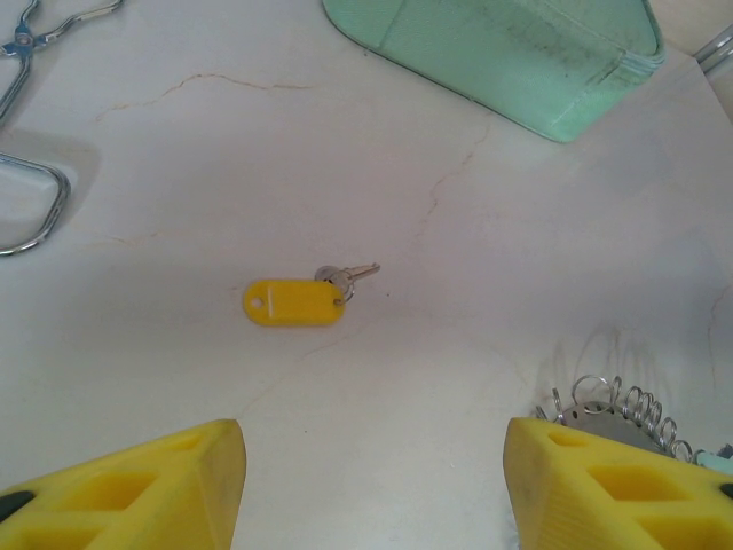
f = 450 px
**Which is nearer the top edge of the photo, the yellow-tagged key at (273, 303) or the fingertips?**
The yellow-tagged key at (273, 303).

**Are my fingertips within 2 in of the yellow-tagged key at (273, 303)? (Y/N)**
N.

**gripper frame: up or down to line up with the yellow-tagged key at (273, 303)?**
Down.

